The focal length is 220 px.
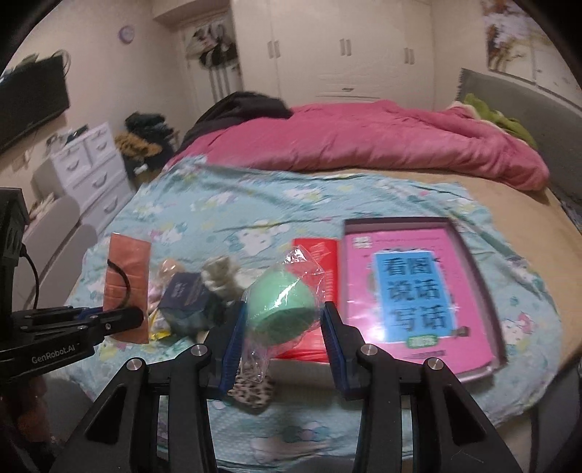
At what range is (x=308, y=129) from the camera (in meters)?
0.678

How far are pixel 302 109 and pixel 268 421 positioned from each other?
1.578 meters

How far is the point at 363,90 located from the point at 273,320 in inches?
112.20

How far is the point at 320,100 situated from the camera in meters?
2.173

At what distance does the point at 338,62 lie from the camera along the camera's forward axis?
5.971 feet

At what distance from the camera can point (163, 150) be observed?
59.35 inches

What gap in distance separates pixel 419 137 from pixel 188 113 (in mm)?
3276

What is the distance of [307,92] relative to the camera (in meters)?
2.111

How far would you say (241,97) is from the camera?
3.373ft

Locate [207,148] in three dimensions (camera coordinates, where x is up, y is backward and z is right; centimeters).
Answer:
(38.3, -75.9, -29.9)

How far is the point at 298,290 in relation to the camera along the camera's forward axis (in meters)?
0.119

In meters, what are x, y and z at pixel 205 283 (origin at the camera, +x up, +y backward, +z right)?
(-0.046, -0.288, -0.109)

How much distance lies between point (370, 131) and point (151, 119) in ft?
6.327

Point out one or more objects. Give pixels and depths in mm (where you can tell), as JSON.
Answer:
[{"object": "pink book", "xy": [411, 291], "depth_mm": 297}, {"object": "purple tray", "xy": [479, 291]}]

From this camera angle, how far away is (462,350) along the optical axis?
206 millimetres

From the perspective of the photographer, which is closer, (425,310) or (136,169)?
(425,310)

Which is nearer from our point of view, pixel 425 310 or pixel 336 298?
pixel 336 298

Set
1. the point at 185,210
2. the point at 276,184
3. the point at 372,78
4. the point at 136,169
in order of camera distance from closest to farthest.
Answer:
the point at 185,210, the point at 276,184, the point at 136,169, the point at 372,78
